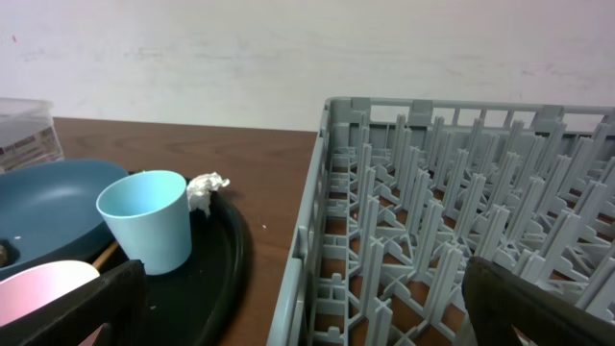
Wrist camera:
Estimate the camera's range to the large dark blue bowl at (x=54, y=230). Report lengths in mm.
Answer:
364
What's the horizontal offset of the large dark blue bowl from the tool tip in this view, in mm?
Answer:
297 to the left
